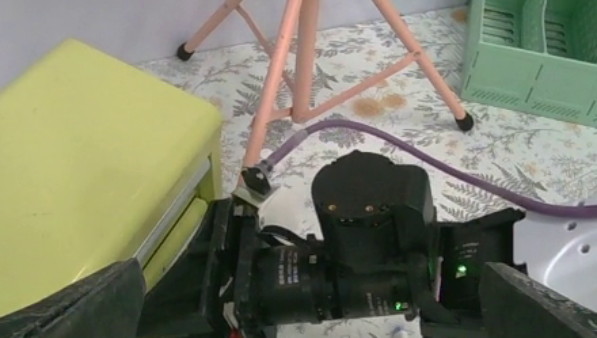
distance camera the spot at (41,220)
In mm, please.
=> Roughly 366 mm.
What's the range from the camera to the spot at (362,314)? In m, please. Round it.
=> Roughly 0.39 m.
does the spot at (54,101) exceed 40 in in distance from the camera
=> Nope.
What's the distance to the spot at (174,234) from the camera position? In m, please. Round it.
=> Roughly 0.49 m.
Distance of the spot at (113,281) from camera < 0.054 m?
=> Nope.
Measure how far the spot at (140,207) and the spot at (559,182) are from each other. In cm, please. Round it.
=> Roughly 51 cm.
